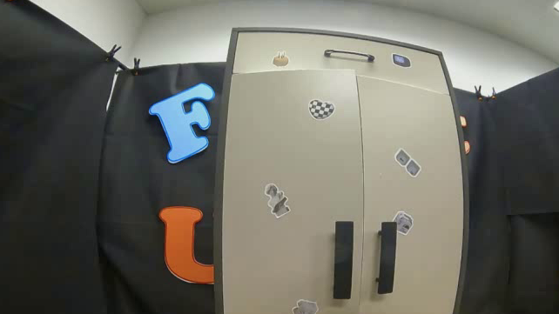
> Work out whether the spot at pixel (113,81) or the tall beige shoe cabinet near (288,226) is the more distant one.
The spot at pixel (113,81)
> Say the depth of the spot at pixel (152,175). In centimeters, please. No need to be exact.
About 103 centimeters
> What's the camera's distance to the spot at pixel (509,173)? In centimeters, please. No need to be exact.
About 99 centimeters
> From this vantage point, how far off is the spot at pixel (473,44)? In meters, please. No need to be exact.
About 1.49 meters
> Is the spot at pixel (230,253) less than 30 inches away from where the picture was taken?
Yes
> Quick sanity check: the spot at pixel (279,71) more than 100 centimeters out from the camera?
No
